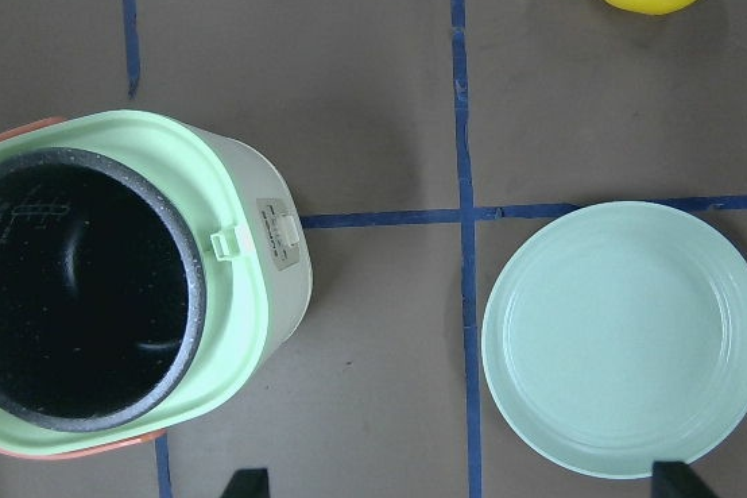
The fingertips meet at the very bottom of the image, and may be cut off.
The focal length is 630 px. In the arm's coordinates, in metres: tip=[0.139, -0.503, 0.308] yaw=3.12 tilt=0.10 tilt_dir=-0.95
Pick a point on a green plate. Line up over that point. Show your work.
Green plate: at (627, 328)
Spot straight below the gripper: (453, 314)
Gap right in the picture ≈ 0.128 m
Gap up in the picture ≈ -0.011 m
Picture right, in the arm's axes = (cos(yaw), sin(yaw)) = (cos(3.12), sin(3.12)) = (-1.000, 0.022)
Picture up, in the arm's axes = (-sin(yaw), cos(yaw)) = (-0.022, -1.000)
Move = gap right × picture right + gap up × picture up = 0.128 × (-1.000, 0.022) + (-0.011) × (-0.022, -1.000) = (-0.128, 0.014) m
Goal = tip + move = (0.139, -0.503) + (-0.128, 0.014) = (0.011, -0.489) m
Distance to move = √((-0.128)² + 0.014²) = 0.129 m
Lined up to begin with (within 0.02 m)? 0.129 ≥ 0.02, so no
